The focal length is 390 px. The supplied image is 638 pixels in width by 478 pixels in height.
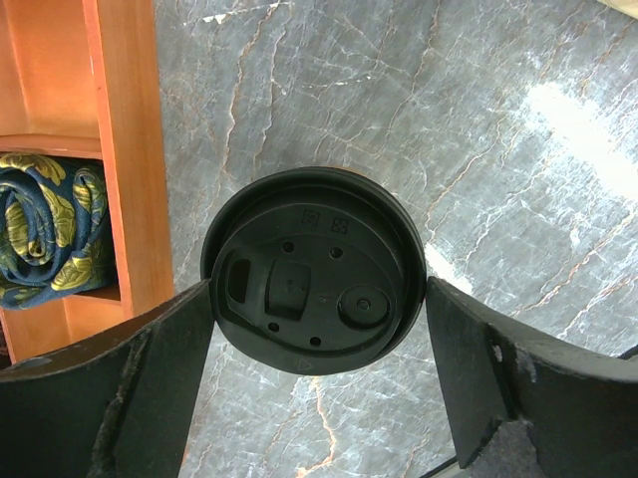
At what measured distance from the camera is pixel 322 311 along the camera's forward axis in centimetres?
14.1

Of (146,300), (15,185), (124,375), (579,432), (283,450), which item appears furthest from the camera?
(283,450)

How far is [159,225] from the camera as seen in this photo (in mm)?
246

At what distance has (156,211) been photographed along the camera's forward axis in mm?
240

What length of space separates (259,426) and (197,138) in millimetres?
223

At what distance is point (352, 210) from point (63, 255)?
0.17m

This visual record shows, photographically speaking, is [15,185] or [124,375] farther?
[15,185]

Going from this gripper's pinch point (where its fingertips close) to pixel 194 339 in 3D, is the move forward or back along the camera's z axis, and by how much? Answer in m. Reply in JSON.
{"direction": "back", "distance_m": 0.024}

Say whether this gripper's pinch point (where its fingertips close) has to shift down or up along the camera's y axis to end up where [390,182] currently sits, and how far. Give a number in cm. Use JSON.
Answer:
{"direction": "up", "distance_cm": 5.3}

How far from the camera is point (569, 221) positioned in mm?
224

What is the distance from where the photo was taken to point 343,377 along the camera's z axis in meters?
0.28

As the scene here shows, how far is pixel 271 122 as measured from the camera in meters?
0.23

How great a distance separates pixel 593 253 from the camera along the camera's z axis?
0.23m

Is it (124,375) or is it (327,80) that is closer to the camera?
(124,375)

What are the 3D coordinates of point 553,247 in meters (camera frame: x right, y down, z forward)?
(0.136, 0.004, 0.230)

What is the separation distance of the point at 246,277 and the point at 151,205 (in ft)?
0.41

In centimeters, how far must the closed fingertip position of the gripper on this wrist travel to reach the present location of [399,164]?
10.8

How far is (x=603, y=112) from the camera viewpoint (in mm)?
203

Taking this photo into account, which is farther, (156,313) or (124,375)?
(156,313)

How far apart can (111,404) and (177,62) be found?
7.97 inches

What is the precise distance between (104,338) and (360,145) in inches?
6.71

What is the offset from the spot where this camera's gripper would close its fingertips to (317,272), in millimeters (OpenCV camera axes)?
(-1, -7, -12)

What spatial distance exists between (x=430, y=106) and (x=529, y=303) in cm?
13.7

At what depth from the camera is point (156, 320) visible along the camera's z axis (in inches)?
4.03

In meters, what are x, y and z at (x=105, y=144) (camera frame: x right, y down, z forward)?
(-0.110, -0.048, 0.193)

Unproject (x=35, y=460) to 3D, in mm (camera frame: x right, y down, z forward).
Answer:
(-45, 35, 61)

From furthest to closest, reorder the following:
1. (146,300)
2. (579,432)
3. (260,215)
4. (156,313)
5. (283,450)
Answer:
(283,450) → (146,300) → (260,215) → (156,313) → (579,432)
